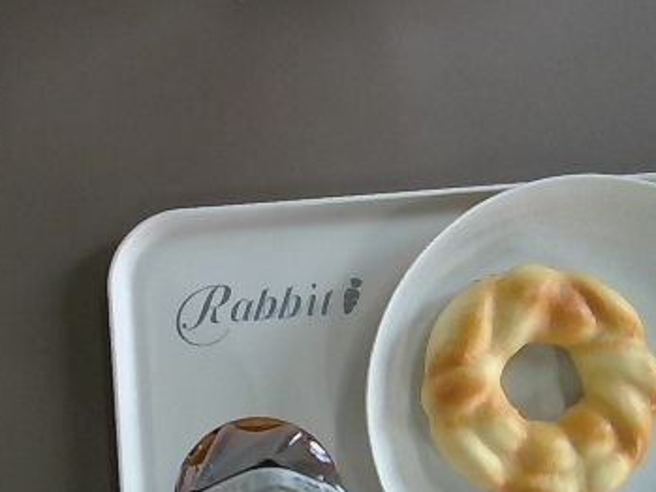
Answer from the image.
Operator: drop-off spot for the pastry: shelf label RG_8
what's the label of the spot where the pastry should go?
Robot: RG_8
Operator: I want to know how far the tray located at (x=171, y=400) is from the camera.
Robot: Roughly 39.4 cm.
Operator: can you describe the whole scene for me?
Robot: a light-coloured tray with rounded corners sits on a plain grey-brown surface, with the word "rabbit" and a small carrot-like mark printed on it. on the right there's a round whitish dish with a golden ring-shaped bread or donut. a shiny clear and dark brown object is partly cut off at the bottom edge.
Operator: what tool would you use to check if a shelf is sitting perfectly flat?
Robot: a spirit level
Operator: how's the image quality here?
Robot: a bit soft and grainy
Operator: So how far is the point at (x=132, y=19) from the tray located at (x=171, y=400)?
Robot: Roughly 18.3 cm.
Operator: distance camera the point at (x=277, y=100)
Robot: Roughly 41.5 cm.
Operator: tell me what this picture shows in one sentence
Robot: a pale tray on a grey-brown surface, holding a ring-shaped pastry on a round dish and part of a shiny, dark, see-through item.
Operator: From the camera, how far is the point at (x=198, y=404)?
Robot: Roughly 39.5 cm.
